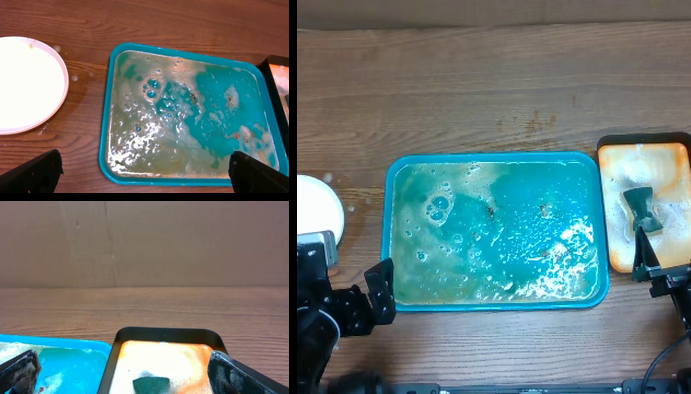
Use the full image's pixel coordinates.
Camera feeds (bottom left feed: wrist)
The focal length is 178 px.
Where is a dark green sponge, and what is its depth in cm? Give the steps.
Position in the image: (150, 385)
Edge pixels: (132, 385), (169, 385)
Span in the image = 169 - 132 = 37 px
True span ≈ 5.1 cm
Depth = focal length × true span / span in the image = 178 × 5.1 / 37 = 24.5 cm
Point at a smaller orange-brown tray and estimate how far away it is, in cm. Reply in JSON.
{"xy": [168, 333], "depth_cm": 35.0}
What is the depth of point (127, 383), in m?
0.28
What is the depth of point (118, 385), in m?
0.28
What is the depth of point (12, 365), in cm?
7.4
